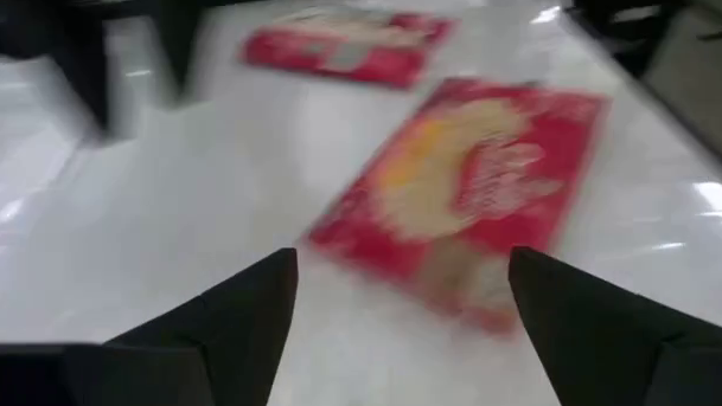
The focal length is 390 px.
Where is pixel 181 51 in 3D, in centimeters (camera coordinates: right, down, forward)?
(-6.6, -5.6, 14.3)

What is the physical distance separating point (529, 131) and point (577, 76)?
105mm

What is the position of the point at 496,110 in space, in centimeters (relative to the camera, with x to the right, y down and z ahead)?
(8.3, -5.7, 23.4)

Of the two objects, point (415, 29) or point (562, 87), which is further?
point (415, 29)

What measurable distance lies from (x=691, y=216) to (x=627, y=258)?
0.05 metres

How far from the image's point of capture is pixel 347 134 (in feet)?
0.85

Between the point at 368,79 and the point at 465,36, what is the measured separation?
11.0 cm

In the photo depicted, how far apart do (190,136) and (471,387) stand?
0.24 meters

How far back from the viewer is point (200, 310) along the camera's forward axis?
7.1 cm

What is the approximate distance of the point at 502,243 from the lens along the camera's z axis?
0.555 feet

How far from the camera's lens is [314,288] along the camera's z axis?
0.18 metres

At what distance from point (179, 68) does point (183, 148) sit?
0.471 ft

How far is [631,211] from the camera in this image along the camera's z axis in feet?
0.64

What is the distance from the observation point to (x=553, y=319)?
84 millimetres

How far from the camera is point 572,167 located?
193 mm

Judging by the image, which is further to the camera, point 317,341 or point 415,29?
point 415,29

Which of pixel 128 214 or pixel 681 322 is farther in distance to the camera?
pixel 128 214

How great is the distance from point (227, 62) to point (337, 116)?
142mm

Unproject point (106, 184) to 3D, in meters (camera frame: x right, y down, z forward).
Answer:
(-0.167, -0.012, 0.254)

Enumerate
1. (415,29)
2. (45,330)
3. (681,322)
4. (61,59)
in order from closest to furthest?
(681,322)
(61,59)
(45,330)
(415,29)

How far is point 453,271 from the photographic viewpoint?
0.17 metres

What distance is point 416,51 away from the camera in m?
0.30

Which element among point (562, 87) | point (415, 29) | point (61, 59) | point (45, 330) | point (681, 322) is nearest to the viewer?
point (681, 322)
